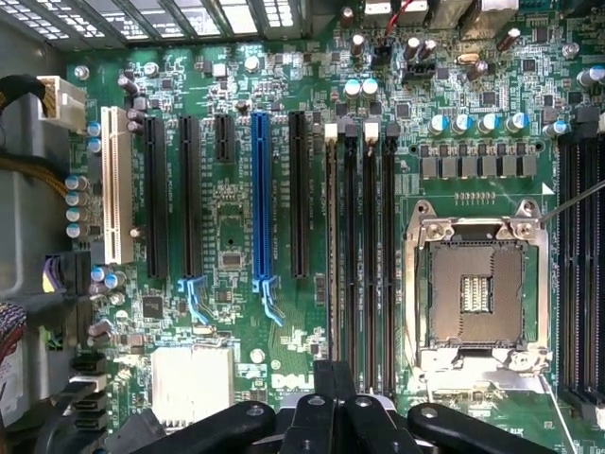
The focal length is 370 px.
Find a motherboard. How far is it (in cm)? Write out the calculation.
Pixel: (338, 194)
Endpoints: (68, 227), (597, 227)
Apparent size = 597 − 68 = 529 px
True size ≈ 29.0 cm
Distance = focal length × true size ÷ apparent size = 370 × 29.0 ÷ 529 = 20.3 cm
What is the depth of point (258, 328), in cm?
21.3
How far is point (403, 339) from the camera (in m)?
0.206
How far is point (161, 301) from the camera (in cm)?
21.6
